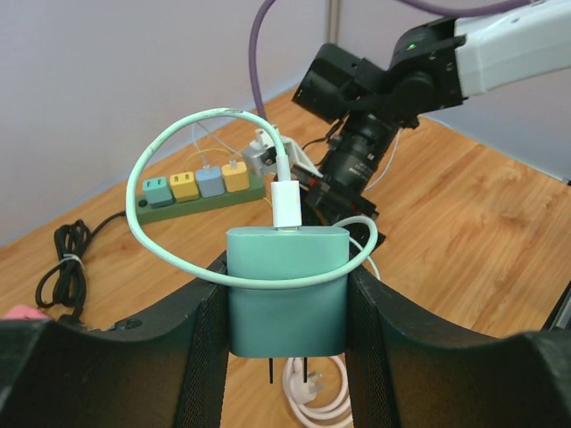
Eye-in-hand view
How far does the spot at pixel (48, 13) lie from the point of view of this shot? 47.6 centimetres
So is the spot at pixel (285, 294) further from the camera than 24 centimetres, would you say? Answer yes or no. no
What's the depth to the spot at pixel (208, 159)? 72.6 centimetres
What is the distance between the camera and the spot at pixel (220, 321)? 11.1 centimetres
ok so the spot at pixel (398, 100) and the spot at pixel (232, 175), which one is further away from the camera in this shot the spot at pixel (232, 175)
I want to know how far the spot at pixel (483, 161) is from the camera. 70.4 centimetres
